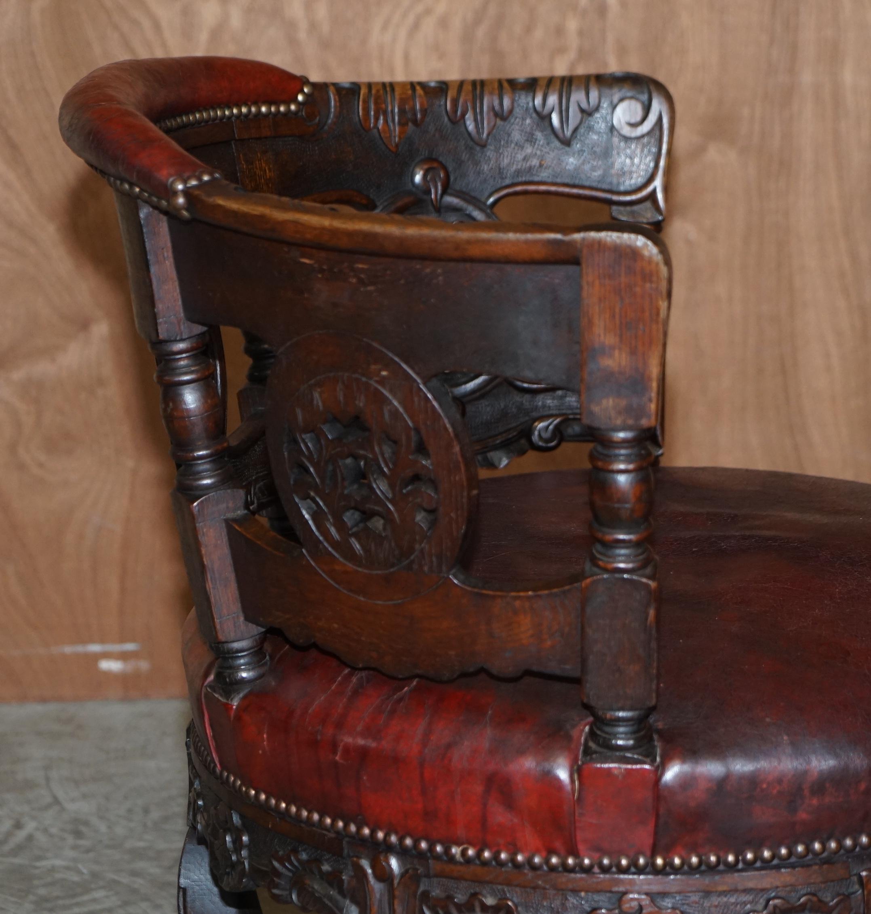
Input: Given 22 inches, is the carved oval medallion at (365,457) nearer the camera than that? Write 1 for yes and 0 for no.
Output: 0
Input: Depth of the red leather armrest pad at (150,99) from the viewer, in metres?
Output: Around 1.306 metres.
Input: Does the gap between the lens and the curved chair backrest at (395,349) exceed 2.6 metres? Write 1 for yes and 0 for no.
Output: 0
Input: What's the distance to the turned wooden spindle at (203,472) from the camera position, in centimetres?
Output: 126.5 centimetres from the camera.
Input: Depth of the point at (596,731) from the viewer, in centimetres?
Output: Close to 118.4 centimetres.
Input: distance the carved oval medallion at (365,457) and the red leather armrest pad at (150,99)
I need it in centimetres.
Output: It's about 32.2 centimetres.
